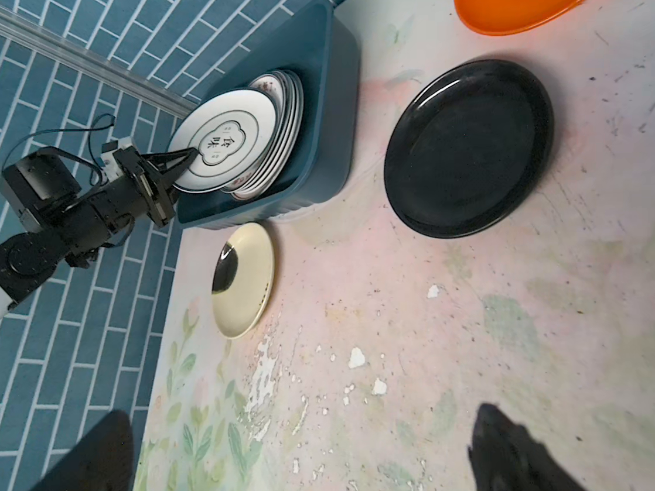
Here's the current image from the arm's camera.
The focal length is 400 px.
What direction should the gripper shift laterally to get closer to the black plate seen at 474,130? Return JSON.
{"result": "right"}
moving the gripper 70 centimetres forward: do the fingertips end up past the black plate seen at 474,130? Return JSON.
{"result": true}
